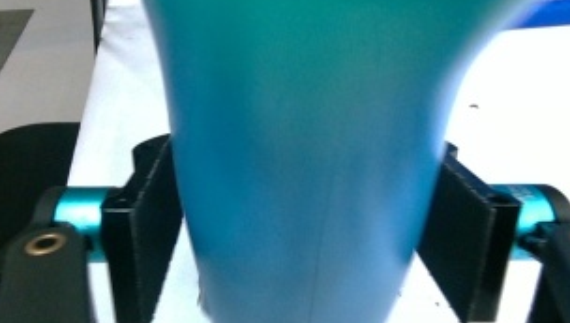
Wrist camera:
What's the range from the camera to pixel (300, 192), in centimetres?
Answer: 6.7cm
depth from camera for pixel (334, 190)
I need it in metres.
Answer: 0.068m
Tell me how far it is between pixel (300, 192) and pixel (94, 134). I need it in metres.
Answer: 0.227m
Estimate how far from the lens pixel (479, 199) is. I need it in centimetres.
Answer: 7.6cm
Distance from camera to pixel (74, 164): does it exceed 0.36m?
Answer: Nope
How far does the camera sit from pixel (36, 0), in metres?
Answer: 1.678m
